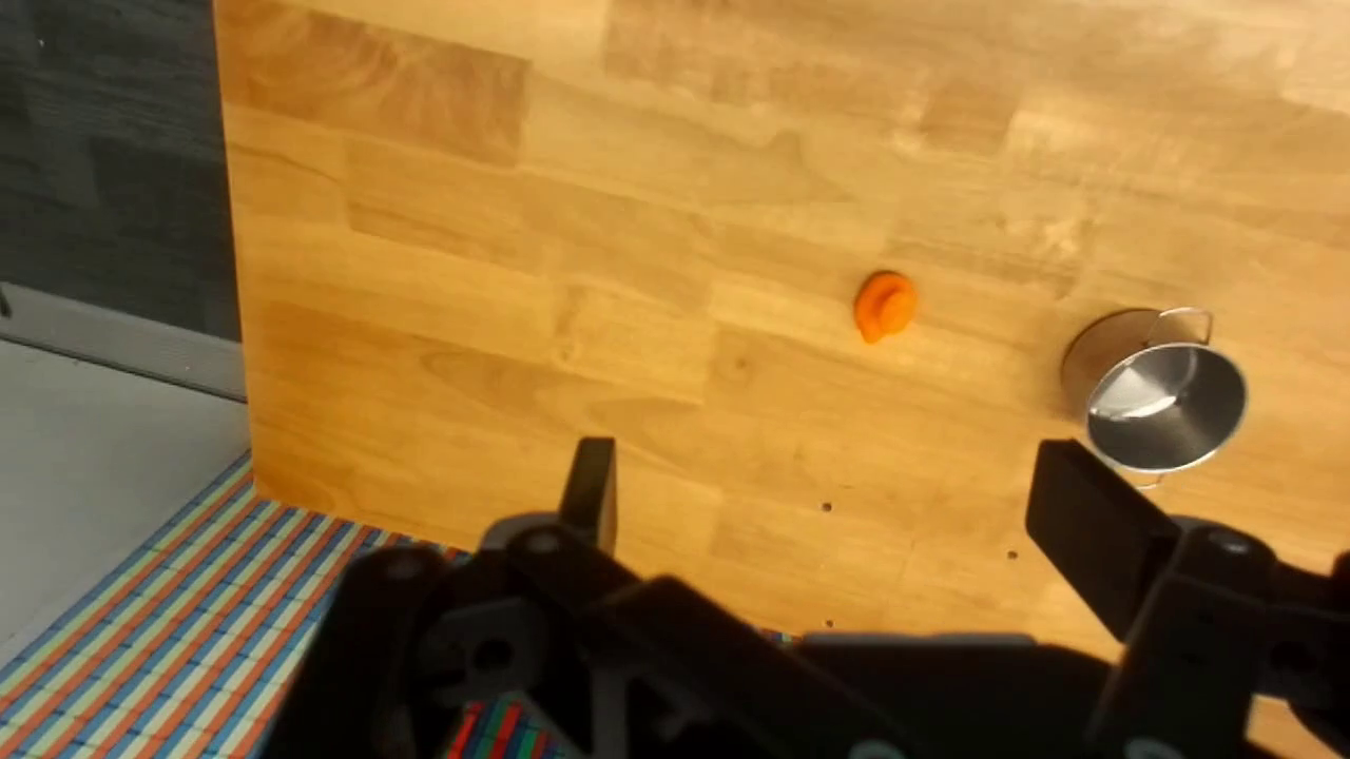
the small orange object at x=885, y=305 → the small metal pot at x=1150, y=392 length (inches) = 8
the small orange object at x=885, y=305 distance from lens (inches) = 21
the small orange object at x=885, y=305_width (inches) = 2
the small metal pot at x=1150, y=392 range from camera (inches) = 22
